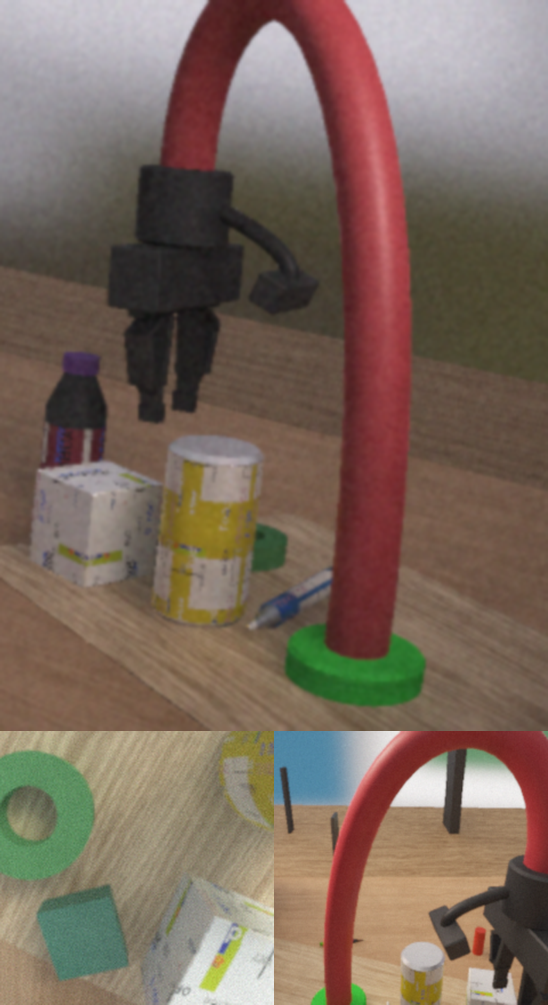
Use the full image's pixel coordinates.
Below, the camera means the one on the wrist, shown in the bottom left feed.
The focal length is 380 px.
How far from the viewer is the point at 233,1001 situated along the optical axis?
162mm

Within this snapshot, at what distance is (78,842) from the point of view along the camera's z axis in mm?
192

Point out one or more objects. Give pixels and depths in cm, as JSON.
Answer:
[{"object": "block", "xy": [84, 933], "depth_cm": 20.1}, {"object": "box", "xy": [228, 970], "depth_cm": 15.7}]

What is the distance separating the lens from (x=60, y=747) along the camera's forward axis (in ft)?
0.649

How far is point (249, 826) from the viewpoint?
0.215 meters

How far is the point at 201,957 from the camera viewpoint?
15.5 centimetres

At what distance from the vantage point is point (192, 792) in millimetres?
208

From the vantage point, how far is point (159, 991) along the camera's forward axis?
180mm
